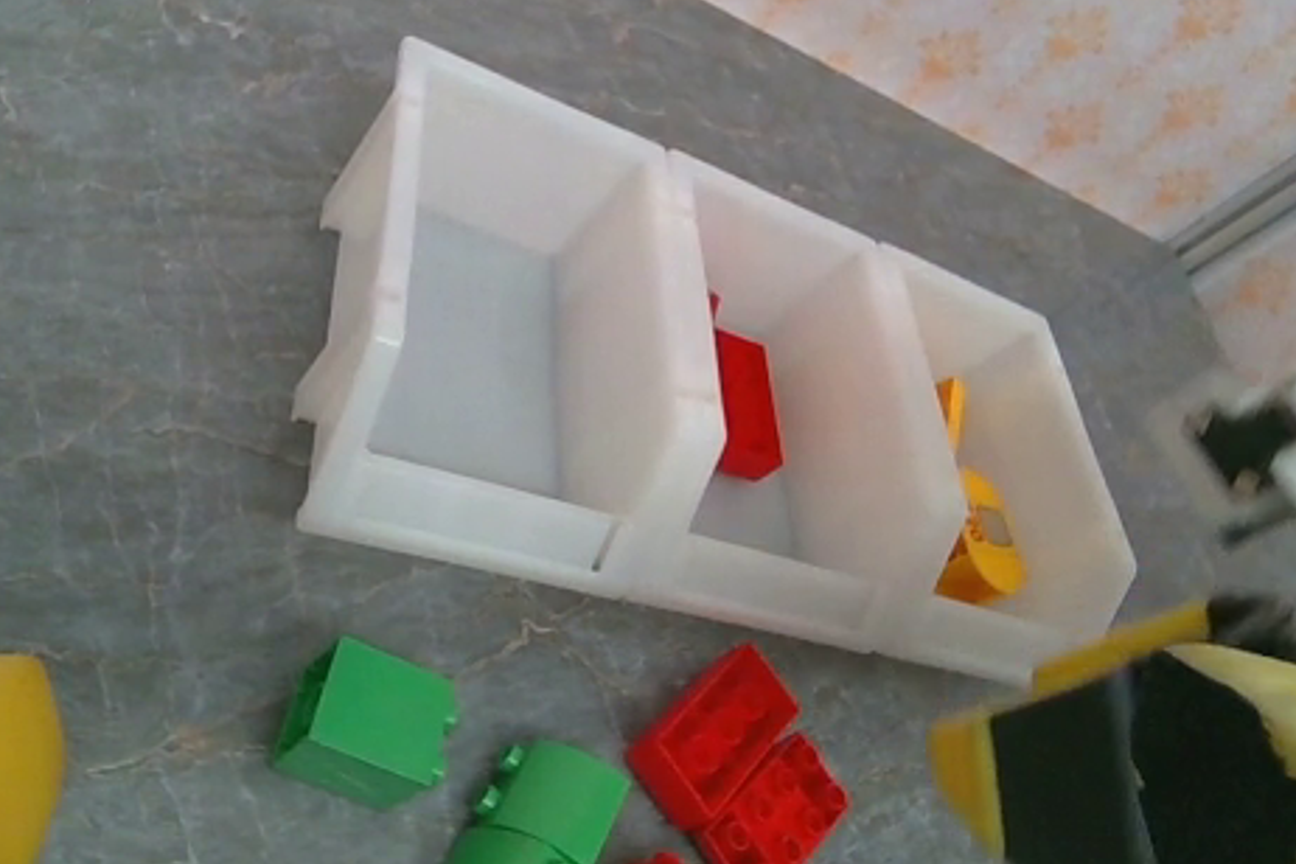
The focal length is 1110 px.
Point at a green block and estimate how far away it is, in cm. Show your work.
Pixel: (368, 719)
Edges: (296, 698), (440, 753)
Span in the image = √((440 - 296)² + (753 - 698)²) = 154 px
True span ≈ 4.5 cm
Depth = focal length × true span / span in the image = 1110 × 4.5 / 154 = 32.4 cm
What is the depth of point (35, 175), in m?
0.387
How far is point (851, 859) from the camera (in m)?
0.412
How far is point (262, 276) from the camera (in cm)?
41.6
